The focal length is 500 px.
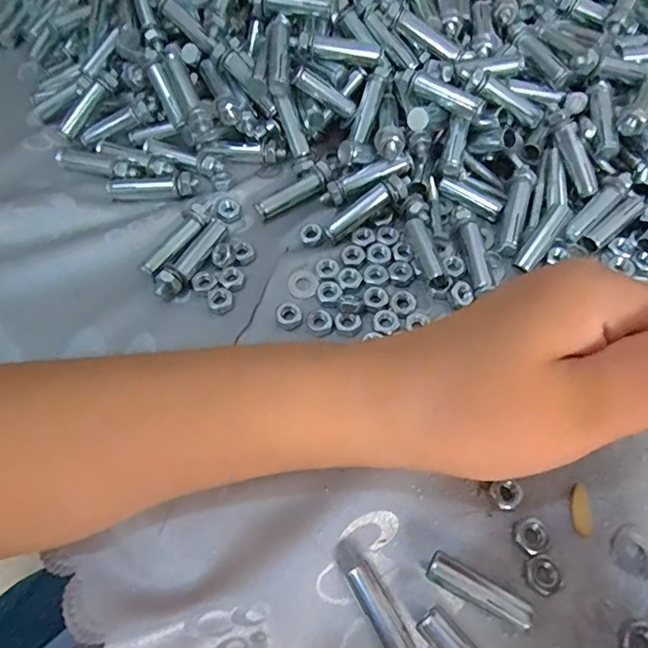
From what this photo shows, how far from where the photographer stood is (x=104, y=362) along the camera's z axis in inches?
7.51

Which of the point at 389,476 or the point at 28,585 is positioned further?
the point at 28,585

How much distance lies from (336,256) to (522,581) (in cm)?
17.5

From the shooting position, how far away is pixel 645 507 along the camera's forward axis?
209mm

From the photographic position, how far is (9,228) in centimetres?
28.9

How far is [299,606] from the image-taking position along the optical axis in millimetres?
191

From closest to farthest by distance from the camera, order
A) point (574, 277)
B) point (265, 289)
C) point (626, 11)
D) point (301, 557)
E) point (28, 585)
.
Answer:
point (574, 277)
point (301, 557)
point (265, 289)
point (626, 11)
point (28, 585)

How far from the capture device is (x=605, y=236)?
0.27m

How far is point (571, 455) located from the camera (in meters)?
0.14

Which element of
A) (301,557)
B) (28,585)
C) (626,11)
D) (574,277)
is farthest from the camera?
(28,585)

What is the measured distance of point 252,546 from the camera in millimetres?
201

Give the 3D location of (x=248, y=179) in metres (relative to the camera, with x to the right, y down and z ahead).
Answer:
(-0.046, -0.089, 0.308)

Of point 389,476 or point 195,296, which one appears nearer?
point 389,476

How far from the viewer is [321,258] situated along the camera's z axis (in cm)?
27.8

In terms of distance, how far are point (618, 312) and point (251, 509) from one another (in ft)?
0.51

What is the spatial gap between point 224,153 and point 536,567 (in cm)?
27.7

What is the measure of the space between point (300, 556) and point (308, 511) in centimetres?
1.7

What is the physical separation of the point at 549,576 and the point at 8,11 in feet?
1.78

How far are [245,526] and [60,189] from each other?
0.24 meters

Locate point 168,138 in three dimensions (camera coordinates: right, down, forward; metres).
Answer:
(-0.101, -0.120, 0.324)

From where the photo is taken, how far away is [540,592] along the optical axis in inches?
7.59

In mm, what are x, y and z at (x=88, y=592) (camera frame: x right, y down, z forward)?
(-99, 113, 209)
